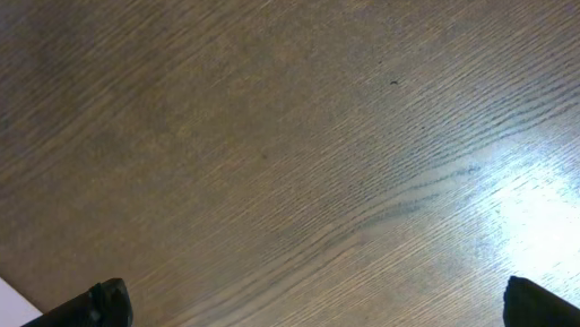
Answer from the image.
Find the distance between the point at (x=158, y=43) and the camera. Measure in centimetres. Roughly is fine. 23 cm
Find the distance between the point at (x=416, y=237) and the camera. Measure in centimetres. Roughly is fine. 26 cm
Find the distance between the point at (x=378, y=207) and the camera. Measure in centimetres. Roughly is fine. 25 cm
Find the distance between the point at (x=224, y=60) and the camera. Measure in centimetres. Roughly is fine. 23 cm
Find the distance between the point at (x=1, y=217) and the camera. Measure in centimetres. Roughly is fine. 26 cm
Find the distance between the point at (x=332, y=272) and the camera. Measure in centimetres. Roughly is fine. 27 cm
